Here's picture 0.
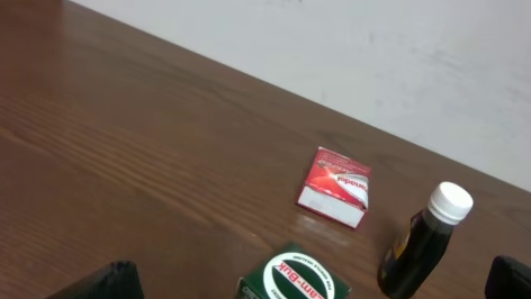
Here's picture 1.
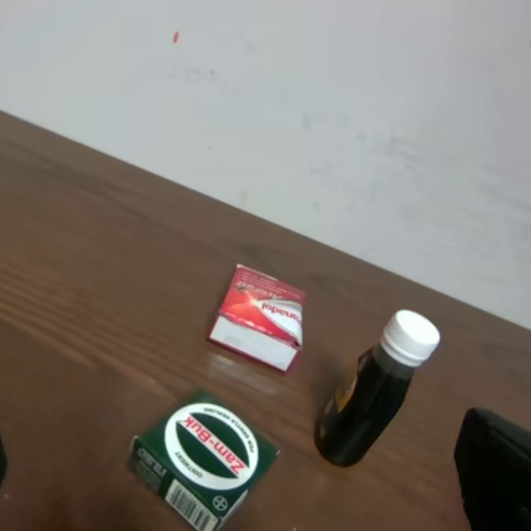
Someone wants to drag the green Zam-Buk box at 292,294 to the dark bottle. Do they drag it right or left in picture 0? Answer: right
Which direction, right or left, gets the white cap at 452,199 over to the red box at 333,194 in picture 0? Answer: left
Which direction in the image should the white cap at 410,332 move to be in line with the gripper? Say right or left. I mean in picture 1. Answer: left
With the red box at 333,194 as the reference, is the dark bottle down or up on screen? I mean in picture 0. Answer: down
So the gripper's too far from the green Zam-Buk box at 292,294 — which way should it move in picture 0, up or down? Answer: down
